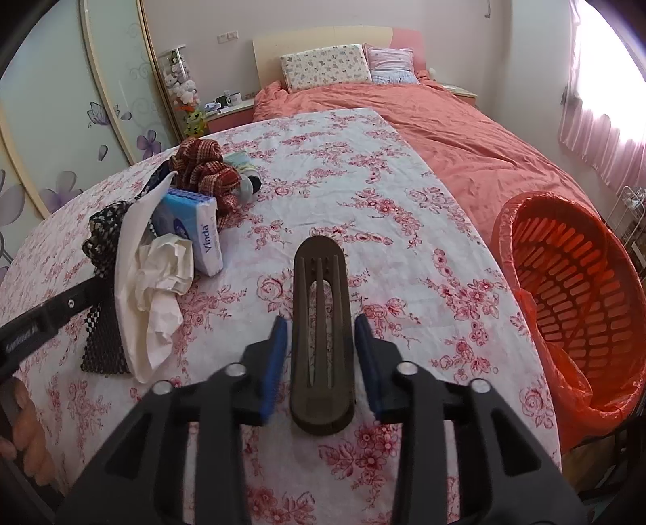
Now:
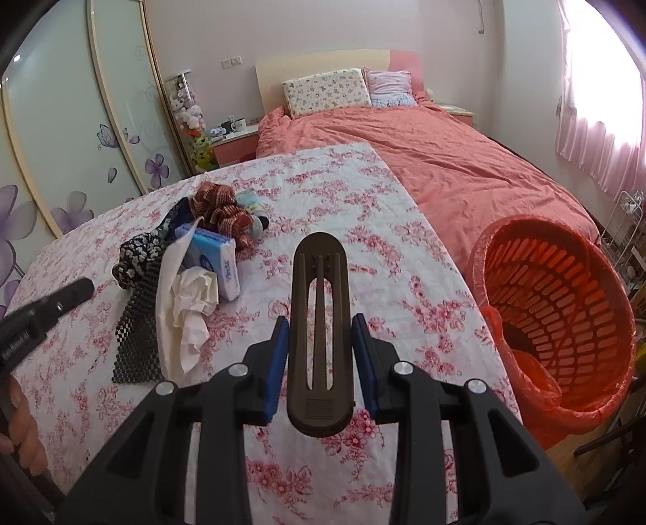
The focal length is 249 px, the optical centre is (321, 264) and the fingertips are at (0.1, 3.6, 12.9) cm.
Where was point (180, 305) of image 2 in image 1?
[144, 283]
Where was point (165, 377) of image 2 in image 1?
[132, 372]
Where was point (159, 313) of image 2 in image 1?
[118, 292]
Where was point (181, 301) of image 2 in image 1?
[145, 277]
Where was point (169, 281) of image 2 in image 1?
[130, 250]
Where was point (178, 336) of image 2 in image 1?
[144, 322]
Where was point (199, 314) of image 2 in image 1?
[170, 293]
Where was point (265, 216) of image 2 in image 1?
[256, 176]
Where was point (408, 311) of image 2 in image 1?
[434, 291]
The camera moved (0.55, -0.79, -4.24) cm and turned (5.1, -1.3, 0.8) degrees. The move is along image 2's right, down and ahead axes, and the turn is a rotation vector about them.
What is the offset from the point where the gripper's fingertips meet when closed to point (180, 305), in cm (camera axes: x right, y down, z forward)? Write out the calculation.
Match in image 1: (144, 283)
Lens distortion: too large to triangulate
Depth ~ 15.2 cm
Right of the camera ~ -9.8 cm
Down from the camera ~ 2.9 cm
Offset = (right, down, depth) - fingertips = (-9.8, 2.9, 15.2) - (0.1, 3.6, 12.9) = (-9.9, -0.7, 2.3) cm
Would closing now pinch that exact spot? no
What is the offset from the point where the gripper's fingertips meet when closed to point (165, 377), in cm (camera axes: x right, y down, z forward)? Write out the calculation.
Match in image 1: (132, 372)
Lens distortion: too large to triangulate
Depth ~ 15.1 cm
Right of the camera ~ -12.1 cm
Down from the camera ~ 8.8 cm
Offset = (right, down, depth) - fingertips = (-12.1, 8.8, 15.1) - (0.1, 3.6, 12.9) = (-12.2, 5.2, 2.2) cm
Would closing now pinch that exact spot? no
